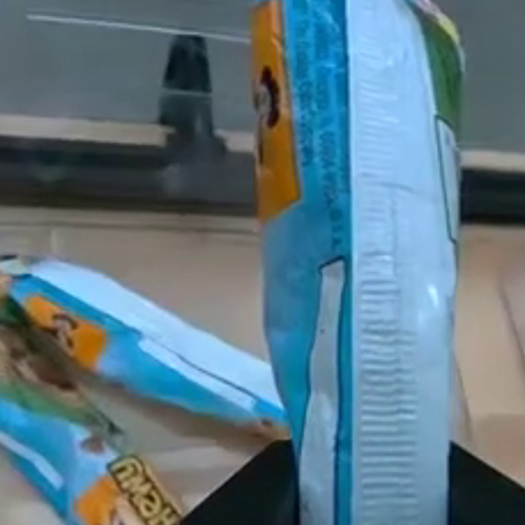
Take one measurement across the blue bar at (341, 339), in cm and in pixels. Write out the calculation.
Actual size: about 2.3 cm
Endpoints: (270, 345), (451, 332)
Size in pixels = sqrt((451 - 270)^2 + (345 - 332)^2) = 181 px
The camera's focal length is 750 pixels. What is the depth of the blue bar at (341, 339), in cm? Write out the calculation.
Depth = focal length * actual size / size in pixels = 750 * 2.3 / 181 = 9.5 cm
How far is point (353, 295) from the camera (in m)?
0.088
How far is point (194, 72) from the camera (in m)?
0.326
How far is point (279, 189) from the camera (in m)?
0.094
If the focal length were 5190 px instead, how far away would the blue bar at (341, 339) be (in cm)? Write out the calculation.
Depth = focal length * actual size / size in pixels = 5190 * 2.3 / 181 = 66.0 cm
